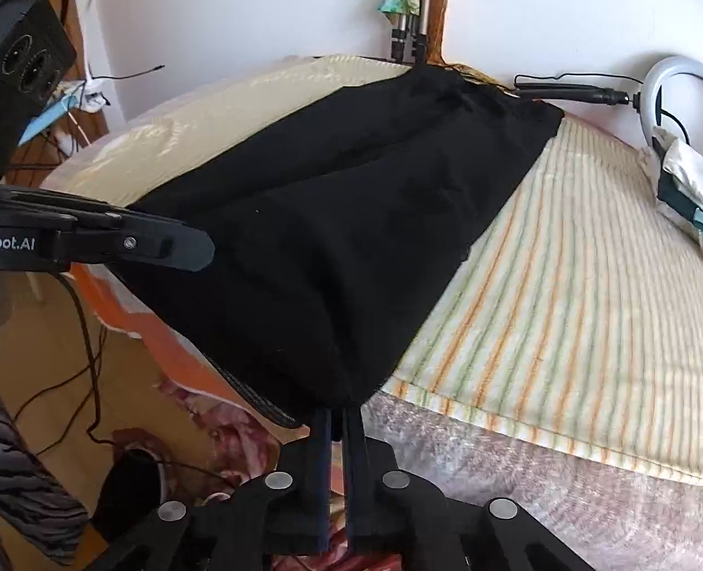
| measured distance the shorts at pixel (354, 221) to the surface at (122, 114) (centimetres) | 173 |
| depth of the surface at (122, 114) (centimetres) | 124 |
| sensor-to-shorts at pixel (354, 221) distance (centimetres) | 17 |
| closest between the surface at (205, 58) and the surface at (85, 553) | surface at (85, 553) |
